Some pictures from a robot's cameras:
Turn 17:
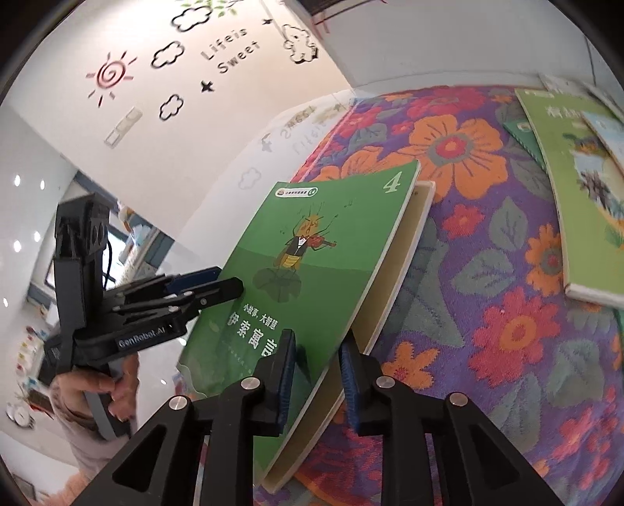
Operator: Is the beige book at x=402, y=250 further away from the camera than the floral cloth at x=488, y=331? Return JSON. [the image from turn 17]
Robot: {"result": true}
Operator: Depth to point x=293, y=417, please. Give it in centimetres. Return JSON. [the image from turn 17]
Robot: {"result_cm": 11.3}
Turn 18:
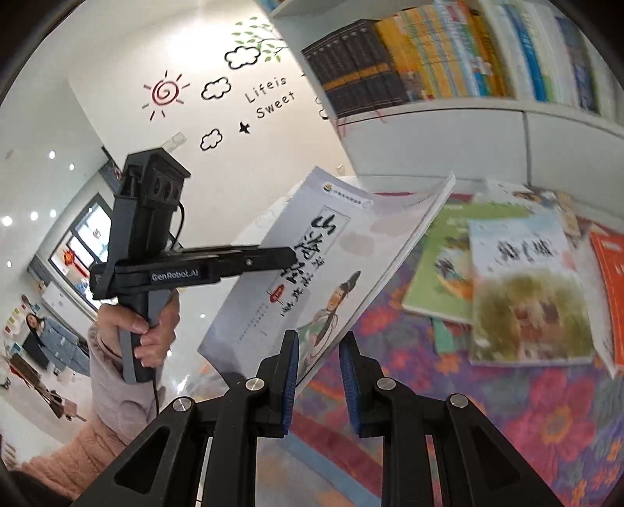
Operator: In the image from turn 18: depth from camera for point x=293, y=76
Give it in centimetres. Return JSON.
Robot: {"result_cm": 149.4}
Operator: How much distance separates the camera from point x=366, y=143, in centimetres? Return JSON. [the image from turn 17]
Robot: {"result_cm": 22.0}
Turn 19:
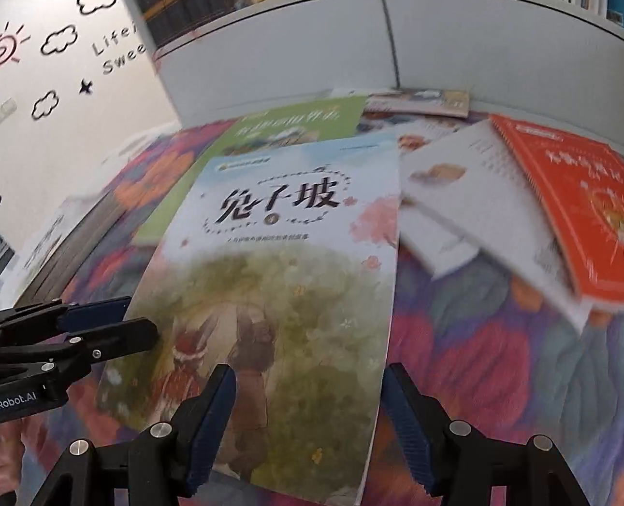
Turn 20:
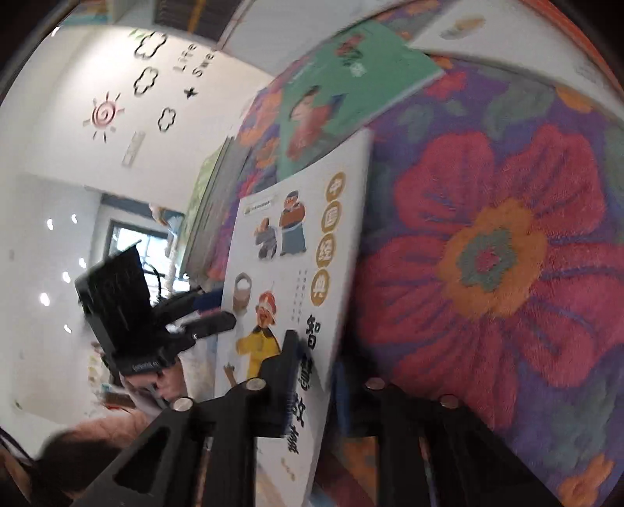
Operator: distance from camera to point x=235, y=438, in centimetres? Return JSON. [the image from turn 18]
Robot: {"result_cm": 5.3}
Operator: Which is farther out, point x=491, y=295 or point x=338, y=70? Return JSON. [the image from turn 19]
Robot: {"result": "point x=338, y=70"}
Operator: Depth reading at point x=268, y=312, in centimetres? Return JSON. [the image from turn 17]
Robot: {"result_cm": 16.0}
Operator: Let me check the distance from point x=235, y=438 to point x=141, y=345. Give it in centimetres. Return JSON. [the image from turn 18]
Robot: {"result_cm": 19.5}
